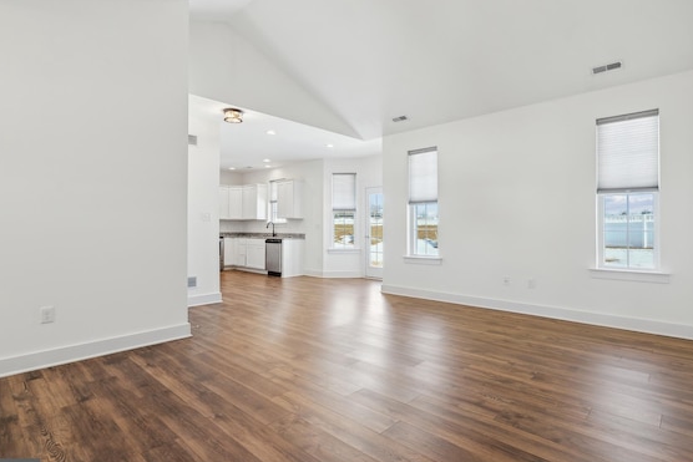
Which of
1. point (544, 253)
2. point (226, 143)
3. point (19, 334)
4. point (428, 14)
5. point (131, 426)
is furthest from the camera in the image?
point (226, 143)

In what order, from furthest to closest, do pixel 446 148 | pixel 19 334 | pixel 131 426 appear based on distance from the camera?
pixel 446 148 > pixel 19 334 > pixel 131 426

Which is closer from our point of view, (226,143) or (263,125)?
(263,125)

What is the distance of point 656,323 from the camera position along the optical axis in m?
3.92

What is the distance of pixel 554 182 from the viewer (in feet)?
15.2

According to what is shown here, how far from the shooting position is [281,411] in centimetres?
231

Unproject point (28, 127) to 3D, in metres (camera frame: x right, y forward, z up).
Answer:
(-2.50, 3.02, 0.81)

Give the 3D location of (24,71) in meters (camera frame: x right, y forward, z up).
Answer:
(-2.53, 3.01, 1.25)

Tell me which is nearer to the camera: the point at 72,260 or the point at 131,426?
the point at 131,426

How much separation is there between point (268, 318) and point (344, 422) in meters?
2.69

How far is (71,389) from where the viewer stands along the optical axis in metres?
2.67

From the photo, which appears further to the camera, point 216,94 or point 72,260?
point 216,94

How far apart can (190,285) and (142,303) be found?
187 cm

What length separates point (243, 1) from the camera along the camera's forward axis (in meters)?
4.28

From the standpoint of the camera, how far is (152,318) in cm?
367

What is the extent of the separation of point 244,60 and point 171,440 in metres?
4.60

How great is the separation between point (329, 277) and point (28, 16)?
650 cm

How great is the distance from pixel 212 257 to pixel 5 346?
2793 mm

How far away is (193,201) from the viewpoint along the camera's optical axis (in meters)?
5.41

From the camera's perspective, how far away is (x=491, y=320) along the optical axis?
179 inches

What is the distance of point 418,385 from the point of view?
8.78 ft

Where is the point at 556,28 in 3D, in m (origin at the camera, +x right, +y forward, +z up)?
(2.03, 3.61, 1.96)

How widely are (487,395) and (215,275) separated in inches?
169
